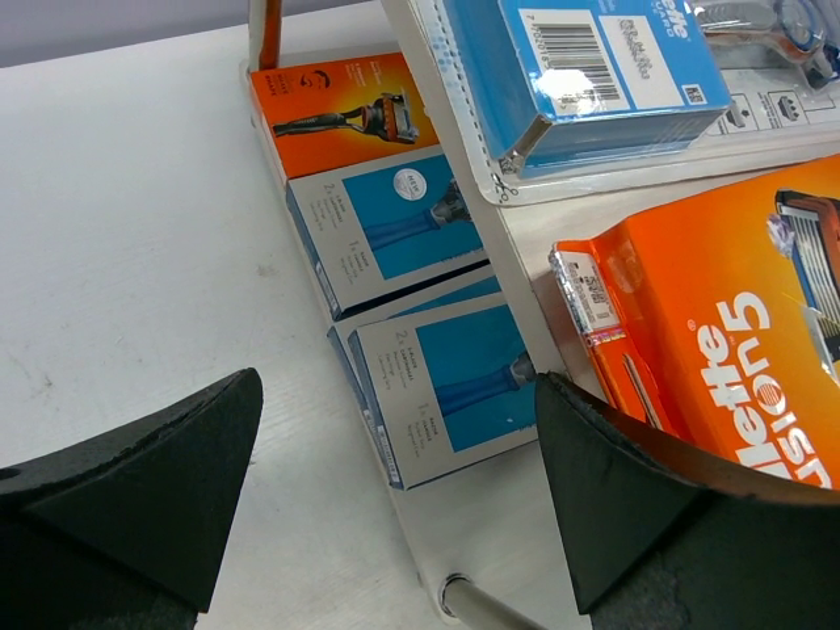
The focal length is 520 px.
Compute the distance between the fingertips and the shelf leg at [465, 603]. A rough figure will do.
11 inches
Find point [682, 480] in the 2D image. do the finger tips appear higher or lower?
higher
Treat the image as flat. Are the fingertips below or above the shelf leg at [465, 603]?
above
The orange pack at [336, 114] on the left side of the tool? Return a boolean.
true
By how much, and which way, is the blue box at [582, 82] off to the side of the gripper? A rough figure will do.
right by 2 inches
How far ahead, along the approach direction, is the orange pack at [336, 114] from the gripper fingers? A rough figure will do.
13 inches
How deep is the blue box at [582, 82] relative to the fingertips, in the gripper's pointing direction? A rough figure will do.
2 inches
